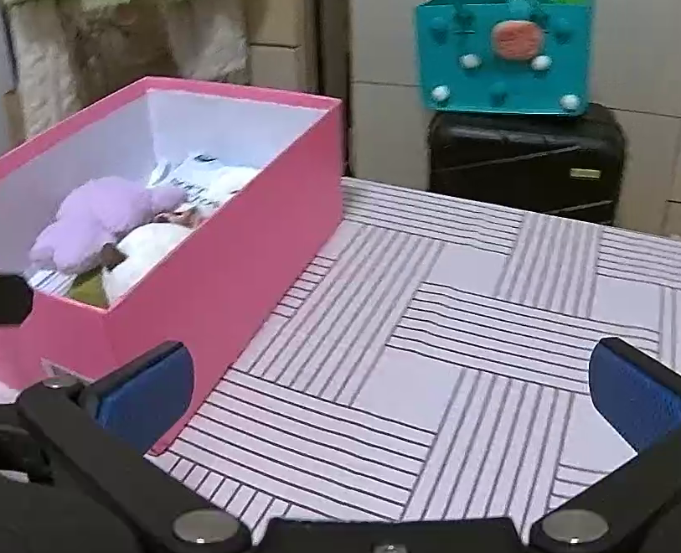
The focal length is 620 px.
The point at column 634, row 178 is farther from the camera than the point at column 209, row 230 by 86 cm.
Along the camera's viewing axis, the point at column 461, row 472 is 33 cm out.
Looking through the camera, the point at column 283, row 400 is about 37 cm away.
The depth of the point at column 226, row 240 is 36 cm.
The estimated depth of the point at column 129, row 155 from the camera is 56 cm.
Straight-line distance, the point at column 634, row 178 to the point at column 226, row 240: 110 cm.
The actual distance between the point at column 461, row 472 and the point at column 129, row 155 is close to 41 cm.
